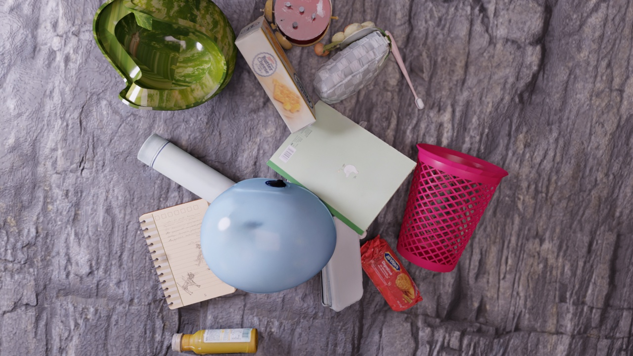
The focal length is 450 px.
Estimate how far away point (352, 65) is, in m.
0.856
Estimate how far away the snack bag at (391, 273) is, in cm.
99.4
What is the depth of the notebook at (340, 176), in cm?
91.6
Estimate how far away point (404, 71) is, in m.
0.953
